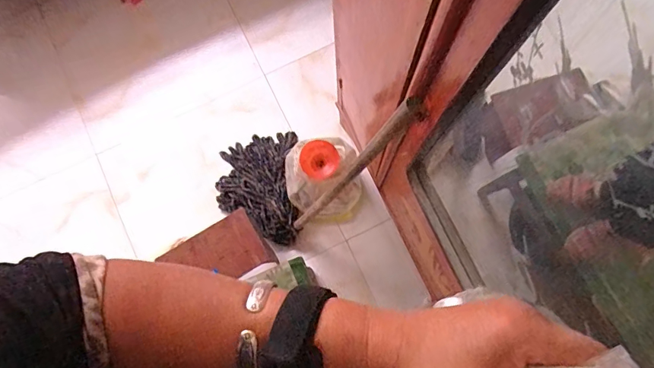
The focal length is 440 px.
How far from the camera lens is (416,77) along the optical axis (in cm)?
67.4

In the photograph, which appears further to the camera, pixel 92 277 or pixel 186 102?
pixel 186 102

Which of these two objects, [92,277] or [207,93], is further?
[207,93]

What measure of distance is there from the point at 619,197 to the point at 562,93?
1.450 feet

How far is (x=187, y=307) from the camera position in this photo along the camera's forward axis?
0.268 meters

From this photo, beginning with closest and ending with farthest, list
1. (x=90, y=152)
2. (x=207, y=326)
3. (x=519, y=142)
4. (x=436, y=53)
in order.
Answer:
(x=207, y=326) → (x=436, y=53) → (x=519, y=142) → (x=90, y=152)

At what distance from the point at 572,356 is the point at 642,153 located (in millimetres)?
1217

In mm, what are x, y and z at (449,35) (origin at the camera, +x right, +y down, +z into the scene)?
(153, -185, 547)

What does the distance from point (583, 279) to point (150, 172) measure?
5.168ft

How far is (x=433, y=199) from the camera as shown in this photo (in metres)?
1.008

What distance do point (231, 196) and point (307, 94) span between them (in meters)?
0.522

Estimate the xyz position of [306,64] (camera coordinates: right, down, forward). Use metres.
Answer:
(-0.085, -0.503, 1.850)

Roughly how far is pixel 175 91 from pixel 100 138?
35.9 centimetres

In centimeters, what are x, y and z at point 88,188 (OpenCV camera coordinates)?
(-96.6, 2.0, 178.3)

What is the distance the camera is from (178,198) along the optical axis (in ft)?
5.863

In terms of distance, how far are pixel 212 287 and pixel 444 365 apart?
145 mm

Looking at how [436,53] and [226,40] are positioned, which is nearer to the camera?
[436,53]

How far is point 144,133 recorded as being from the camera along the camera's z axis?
5.965 ft

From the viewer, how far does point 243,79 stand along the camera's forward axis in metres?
1.851

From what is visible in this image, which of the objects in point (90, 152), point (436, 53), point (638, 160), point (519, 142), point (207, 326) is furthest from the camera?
point (90, 152)

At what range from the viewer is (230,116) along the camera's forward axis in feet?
5.995

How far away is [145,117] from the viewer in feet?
6.020

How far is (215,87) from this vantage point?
183.6 cm
